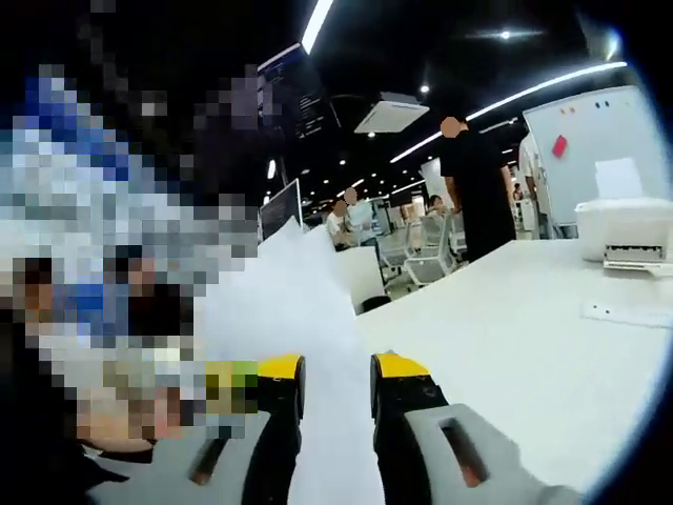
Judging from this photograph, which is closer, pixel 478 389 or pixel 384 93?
pixel 478 389

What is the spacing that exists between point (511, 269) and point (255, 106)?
95.3 cm

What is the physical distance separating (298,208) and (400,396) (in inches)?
23.00

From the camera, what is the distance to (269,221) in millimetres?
768

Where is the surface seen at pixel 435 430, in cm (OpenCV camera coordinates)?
(2.9, 5.1, 4.5)

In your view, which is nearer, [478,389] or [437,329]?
[478,389]

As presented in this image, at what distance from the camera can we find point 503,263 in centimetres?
57.5

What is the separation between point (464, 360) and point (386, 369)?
24.5cm

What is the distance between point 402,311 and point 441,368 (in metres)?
0.238

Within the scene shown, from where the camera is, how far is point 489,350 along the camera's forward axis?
24.4 centimetres

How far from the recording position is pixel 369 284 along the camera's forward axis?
2.017 metres

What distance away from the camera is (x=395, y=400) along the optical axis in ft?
0.220

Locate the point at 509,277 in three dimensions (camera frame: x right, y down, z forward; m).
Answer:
(0.461, 0.057, 0.459)

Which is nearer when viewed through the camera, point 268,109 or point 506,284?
point 506,284

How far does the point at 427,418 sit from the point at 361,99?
330.5 centimetres

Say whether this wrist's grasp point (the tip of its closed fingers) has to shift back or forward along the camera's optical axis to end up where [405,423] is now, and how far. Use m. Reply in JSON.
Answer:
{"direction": "back", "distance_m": 0.076}

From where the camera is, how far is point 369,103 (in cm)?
248.9

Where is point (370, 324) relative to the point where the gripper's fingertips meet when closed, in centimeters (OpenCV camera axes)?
(6.3, 9.7, 34.4)

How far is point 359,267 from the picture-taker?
79.30 inches

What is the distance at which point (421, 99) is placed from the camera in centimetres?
256.5

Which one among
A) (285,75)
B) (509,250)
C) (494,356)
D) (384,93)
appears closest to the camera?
(494,356)

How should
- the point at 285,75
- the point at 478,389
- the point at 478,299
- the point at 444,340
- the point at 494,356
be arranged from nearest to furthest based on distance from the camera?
the point at 478,389
the point at 494,356
the point at 444,340
the point at 478,299
the point at 285,75

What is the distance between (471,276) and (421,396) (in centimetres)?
62.4

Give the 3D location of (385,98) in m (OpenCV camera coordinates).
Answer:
(0.621, -2.040, 2.284)

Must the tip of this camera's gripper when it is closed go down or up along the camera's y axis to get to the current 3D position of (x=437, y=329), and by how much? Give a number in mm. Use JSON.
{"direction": "down", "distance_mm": 79}

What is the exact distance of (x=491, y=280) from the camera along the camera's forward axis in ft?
1.593

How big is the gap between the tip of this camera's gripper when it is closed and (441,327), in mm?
308
